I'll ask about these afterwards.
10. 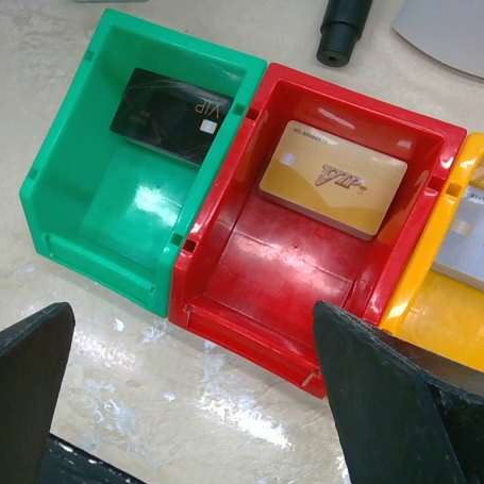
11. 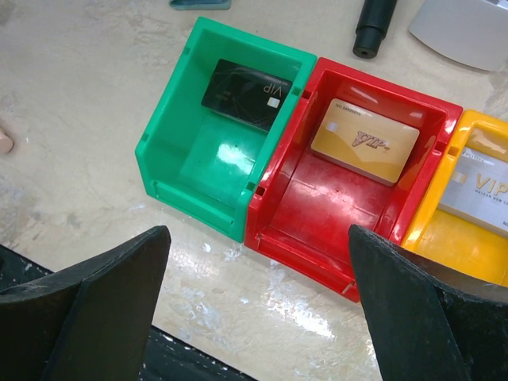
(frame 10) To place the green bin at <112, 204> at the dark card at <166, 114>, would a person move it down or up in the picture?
up
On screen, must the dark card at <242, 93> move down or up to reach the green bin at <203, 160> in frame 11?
down
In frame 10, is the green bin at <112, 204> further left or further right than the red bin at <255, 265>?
left
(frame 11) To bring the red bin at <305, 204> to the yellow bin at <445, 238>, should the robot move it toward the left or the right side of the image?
right
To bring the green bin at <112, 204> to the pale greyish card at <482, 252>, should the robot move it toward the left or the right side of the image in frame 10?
right
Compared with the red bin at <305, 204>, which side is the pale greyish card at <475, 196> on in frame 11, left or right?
right
